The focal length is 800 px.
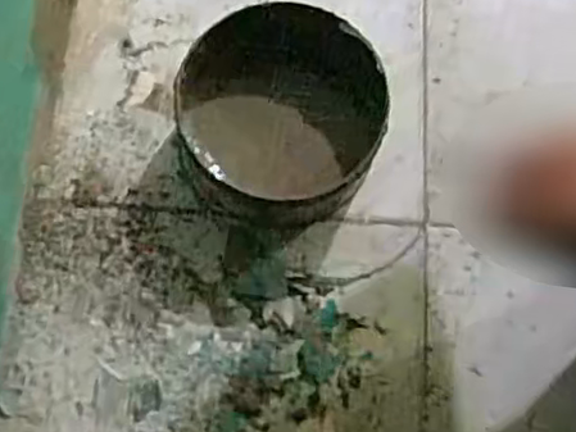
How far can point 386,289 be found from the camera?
600 millimetres

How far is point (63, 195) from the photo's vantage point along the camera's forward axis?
61.1 cm

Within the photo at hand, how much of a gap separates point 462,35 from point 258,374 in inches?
12.42

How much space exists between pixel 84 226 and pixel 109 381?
11.4 centimetres

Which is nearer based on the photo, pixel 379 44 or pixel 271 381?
pixel 271 381

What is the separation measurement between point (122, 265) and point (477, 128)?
0.29m

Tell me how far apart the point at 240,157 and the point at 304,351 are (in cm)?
14.7

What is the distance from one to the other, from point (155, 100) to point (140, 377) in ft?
0.69

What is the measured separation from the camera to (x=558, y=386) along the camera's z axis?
584 millimetres

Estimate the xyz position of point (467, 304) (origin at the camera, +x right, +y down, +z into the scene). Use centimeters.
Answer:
(13.2, 6.3, 60.2)

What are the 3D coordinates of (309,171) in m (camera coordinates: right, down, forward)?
(0.016, -0.033, 0.579)

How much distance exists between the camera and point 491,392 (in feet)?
1.92

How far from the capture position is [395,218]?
2.012 ft

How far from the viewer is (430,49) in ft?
2.12

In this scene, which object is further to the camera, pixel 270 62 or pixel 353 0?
pixel 353 0

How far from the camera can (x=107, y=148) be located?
61.9cm

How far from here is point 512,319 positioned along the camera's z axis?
0.60m

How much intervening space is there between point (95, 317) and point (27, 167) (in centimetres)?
13.0

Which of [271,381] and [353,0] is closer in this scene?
[271,381]

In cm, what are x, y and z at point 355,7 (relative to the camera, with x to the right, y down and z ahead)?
(5.7, -17.5, 65.3)

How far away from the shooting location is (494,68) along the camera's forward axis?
0.64 meters
